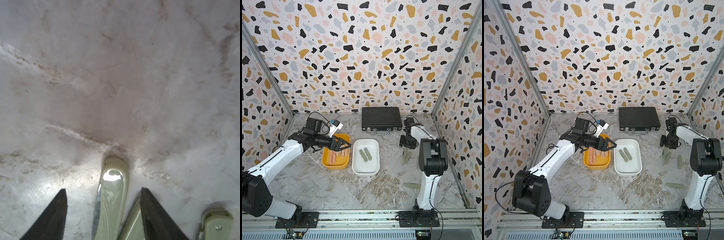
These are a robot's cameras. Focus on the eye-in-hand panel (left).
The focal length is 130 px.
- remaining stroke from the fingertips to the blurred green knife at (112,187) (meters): 0.008
